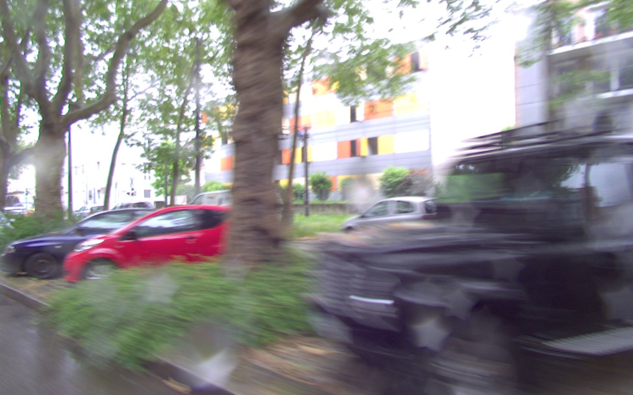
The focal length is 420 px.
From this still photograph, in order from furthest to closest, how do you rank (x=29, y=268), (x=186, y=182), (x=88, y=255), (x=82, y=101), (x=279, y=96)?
(x=186, y=182), (x=82, y=101), (x=29, y=268), (x=88, y=255), (x=279, y=96)

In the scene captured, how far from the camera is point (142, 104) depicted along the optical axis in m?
31.7

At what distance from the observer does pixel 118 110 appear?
33847 millimetres

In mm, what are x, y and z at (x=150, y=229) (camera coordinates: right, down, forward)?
(-2953, 558, 7627)

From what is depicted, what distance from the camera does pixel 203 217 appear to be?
796 centimetres

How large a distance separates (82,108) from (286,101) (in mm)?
9643

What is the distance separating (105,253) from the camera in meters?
7.44

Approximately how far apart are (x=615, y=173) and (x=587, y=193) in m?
0.90

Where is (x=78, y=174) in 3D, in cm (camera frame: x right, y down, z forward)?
(-3571, -346, 6480)

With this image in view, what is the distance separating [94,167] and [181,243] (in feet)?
199

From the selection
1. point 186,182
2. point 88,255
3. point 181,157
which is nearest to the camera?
point 88,255

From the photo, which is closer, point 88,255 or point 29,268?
point 88,255

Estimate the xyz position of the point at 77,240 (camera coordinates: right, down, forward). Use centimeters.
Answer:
(-413, 73, 746)

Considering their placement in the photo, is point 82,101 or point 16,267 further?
point 82,101

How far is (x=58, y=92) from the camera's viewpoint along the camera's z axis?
11941mm

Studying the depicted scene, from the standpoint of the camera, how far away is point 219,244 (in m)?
7.99

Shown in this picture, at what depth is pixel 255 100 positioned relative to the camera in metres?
5.48

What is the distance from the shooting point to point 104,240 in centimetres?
738

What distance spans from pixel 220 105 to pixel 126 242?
70.4ft

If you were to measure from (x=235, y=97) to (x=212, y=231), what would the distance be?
3.11m

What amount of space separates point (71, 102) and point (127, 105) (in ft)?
73.5

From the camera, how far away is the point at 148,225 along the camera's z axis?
303 inches

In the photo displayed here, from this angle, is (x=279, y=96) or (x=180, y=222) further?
(x=180, y=222)
